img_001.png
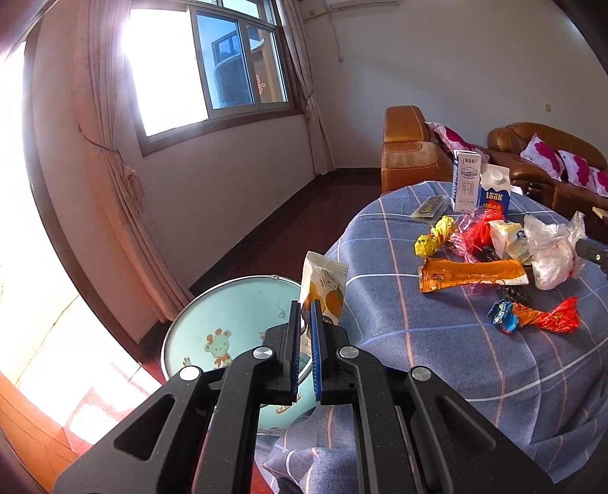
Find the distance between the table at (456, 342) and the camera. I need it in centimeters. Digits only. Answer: 18.5
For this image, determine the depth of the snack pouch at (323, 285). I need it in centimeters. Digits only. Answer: 14.6
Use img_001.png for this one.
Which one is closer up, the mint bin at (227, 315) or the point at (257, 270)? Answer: mint bin at (227, 315)
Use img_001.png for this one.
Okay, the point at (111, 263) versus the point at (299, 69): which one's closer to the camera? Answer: point at (111, 263)
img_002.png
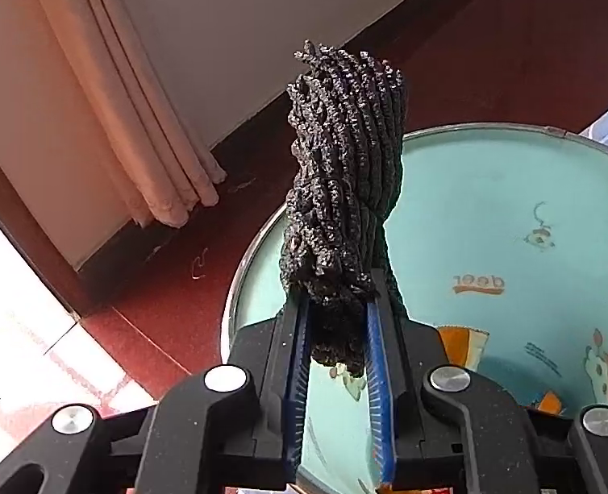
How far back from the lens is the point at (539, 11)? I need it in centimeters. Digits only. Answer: 159.0
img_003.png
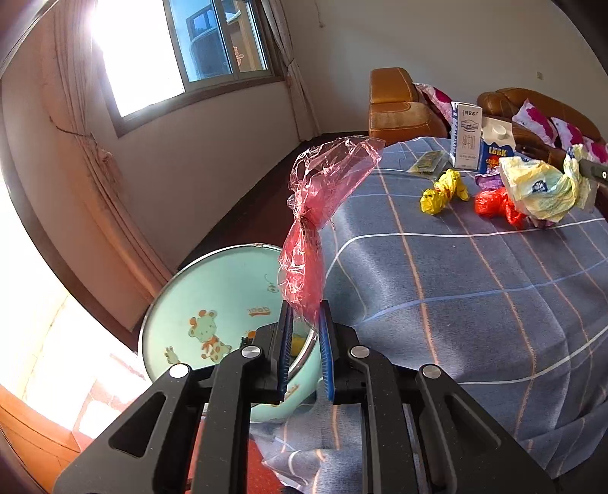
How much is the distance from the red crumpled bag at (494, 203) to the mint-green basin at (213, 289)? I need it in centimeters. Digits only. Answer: 41.0
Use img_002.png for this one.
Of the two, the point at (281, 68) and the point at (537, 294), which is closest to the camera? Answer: point at (537, 294)
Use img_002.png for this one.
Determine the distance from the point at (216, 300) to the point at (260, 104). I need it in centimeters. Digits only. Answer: 56.1
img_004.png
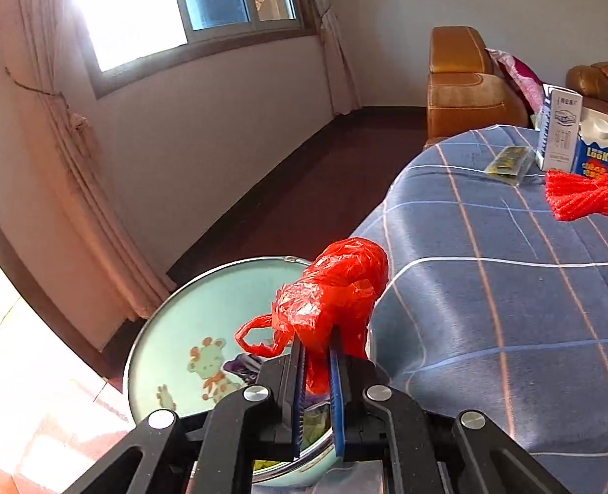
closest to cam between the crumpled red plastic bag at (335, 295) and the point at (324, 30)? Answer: crumpled red plastic bag at (335, 295)
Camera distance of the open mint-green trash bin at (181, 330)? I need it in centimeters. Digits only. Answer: 30.3
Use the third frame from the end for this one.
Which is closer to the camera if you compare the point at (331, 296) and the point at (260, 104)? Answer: point at (331, 296)
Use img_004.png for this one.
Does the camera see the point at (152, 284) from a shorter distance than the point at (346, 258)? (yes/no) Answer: No.
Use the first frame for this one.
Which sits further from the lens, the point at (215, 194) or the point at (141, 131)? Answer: point at (215, 194)
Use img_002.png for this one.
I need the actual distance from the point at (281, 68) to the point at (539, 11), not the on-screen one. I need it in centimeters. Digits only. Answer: 108.6
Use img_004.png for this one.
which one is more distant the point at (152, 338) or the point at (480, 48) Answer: point at (480, 48)
